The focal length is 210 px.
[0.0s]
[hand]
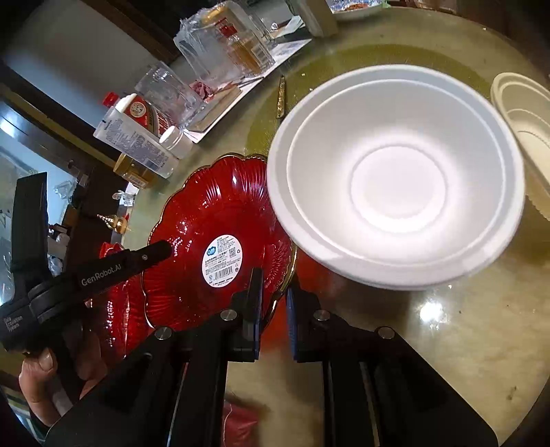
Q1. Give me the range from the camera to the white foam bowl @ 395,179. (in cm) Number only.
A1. 12.8

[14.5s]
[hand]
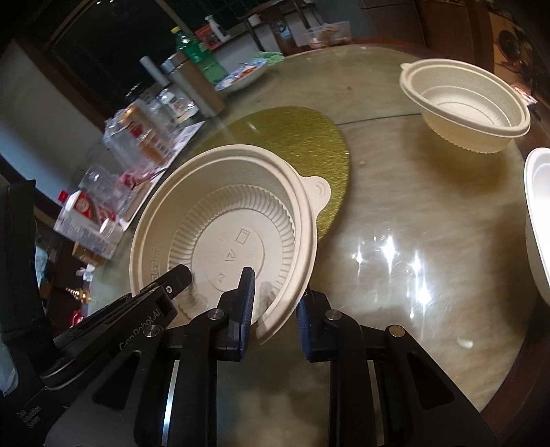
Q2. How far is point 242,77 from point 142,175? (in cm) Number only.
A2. 38.3

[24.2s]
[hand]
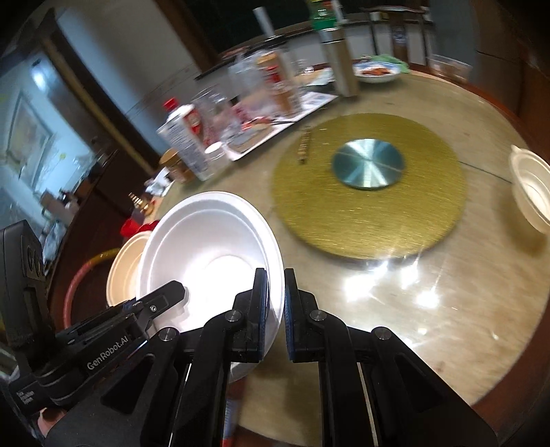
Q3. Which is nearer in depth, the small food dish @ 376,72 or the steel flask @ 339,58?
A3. steel flask

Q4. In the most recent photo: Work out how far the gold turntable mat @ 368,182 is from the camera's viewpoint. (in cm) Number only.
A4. 27.7

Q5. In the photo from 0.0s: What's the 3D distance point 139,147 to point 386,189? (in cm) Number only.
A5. 32.7

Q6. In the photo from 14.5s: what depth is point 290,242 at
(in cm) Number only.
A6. 14.3

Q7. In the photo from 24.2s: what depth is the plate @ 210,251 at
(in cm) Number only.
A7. 16.7

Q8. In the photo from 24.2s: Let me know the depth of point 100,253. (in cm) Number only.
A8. 88.6

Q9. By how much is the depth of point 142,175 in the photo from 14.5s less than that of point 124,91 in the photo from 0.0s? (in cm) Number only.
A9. 56.3

